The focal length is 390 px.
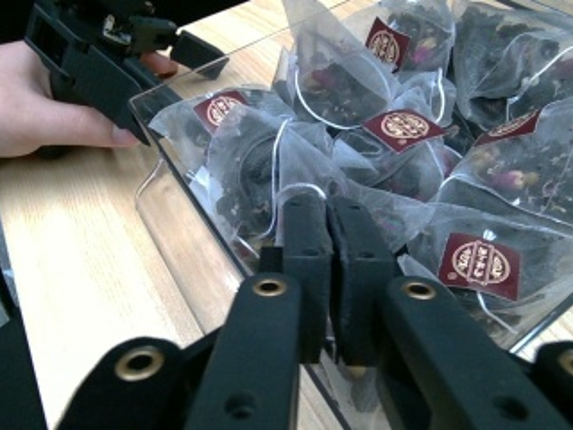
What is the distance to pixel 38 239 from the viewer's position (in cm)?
23.6

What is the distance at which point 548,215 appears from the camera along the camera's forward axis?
113 millimetres

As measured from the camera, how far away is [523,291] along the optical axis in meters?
0.101

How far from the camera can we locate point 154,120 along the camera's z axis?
151 millimetres

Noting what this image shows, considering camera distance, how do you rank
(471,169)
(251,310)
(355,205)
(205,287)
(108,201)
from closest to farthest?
1. (251,310)
2. (355,205)
3. (471,169)
4. (205,287)
5. (108,201)

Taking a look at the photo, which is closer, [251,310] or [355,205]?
[251,310]

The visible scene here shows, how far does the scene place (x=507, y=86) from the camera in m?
0.148

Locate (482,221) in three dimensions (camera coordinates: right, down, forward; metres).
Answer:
(0.059, 0.002, 0.116)

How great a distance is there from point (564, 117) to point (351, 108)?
64mm

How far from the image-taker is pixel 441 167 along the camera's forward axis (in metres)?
0.126

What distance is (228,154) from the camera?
0.137 metres

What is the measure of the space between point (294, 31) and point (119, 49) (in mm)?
122

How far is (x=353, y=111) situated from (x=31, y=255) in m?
0.206

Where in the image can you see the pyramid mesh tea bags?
[491, 260]

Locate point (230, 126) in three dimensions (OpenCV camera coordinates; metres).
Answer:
(-0.021, -0.033, 0.143)

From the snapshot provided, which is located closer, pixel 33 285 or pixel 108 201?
pixel 33 285

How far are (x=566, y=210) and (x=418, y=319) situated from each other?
80mm

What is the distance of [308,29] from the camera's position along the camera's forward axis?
140 millimetres
